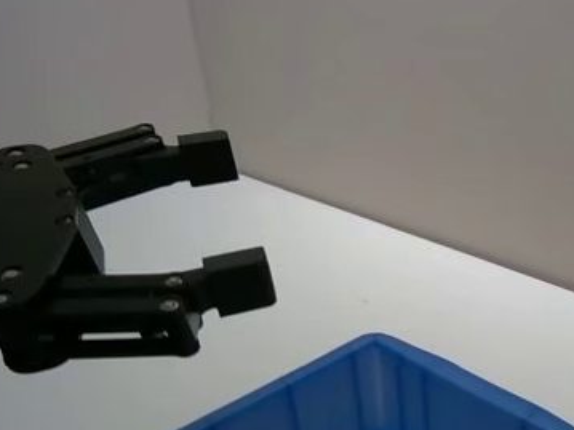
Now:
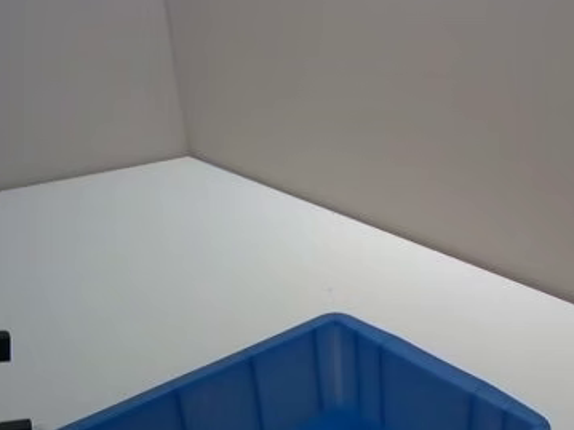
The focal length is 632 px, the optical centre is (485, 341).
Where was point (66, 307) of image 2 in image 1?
hidden
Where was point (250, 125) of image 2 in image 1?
[281, 135]
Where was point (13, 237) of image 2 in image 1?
hidden
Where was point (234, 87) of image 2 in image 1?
[264, 97]
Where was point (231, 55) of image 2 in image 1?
[259, 65]
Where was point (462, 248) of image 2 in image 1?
[502, 254]
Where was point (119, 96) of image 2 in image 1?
[151, 113]
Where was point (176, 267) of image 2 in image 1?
hidden
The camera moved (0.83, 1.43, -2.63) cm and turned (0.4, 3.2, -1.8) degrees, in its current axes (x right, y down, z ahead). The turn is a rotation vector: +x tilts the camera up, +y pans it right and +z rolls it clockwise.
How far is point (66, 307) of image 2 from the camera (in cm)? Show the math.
Match in image 1: hidden, so can't triangulate
Depth ~ 54.9 cm
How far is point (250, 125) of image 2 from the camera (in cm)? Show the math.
Match in image 1: (281, 135)
Lens distortion: small
With the camera's turn undone = (281, 135) rotated by (-0.4, -3.2, 1.8) degrees = (248, 129)
Parallax in y = 129 - 125 = 4 px, too small to triangulate
Depth ~ 80.9 cm
